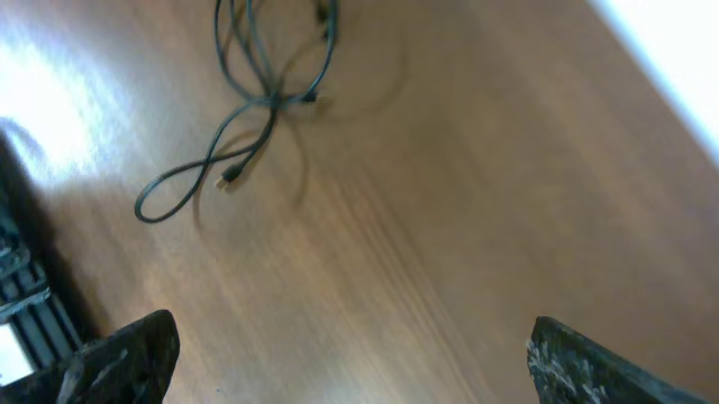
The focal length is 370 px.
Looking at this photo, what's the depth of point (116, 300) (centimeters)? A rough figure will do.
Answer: 42 centimeters
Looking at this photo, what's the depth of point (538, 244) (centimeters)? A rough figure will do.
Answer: 43 centimeters
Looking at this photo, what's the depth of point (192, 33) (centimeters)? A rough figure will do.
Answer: 46 centimeters
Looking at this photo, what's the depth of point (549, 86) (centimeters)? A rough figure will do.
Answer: 45 centimeters
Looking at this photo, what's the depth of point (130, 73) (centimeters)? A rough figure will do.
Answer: 45 centimeters
